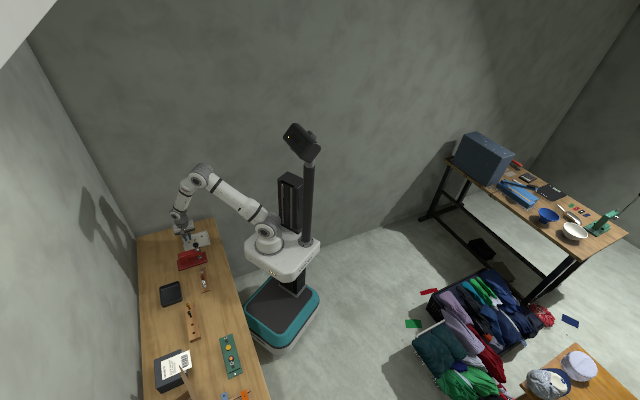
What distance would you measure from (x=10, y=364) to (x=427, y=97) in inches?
95.84

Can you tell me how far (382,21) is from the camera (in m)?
1.66

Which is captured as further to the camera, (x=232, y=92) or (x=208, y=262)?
(x=208, y=262)

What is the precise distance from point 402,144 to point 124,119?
1.92 meters

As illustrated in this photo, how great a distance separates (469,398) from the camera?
1.72m

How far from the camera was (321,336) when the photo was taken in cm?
221.1

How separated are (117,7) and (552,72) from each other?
11.218 ft

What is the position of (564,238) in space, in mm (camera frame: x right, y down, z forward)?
(1761, 277, 2089)

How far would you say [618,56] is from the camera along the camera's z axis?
288.0 centimetres

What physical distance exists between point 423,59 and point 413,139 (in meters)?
0.66

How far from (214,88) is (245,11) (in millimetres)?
385

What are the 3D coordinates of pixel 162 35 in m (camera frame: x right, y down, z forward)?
(-0.678, -0.708, 1.248)

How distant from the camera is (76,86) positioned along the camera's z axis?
1.23 metres

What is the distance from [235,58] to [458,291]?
2264mm

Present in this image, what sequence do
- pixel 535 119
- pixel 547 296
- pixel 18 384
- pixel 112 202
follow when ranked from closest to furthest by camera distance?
pixel 18 384, pixel 112 202, pixel 547 296, pixel 535 119

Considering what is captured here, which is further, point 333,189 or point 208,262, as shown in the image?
point 333,189

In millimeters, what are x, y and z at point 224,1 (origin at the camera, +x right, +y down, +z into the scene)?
(-418, -870, 1271)

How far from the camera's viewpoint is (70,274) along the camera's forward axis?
0.92 metres

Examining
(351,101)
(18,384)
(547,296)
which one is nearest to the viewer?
(18,384)

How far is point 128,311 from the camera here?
133.9cm

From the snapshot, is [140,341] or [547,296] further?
[547,296]

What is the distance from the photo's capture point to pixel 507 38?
86.23 inches

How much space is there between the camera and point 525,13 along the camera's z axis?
6.931ft
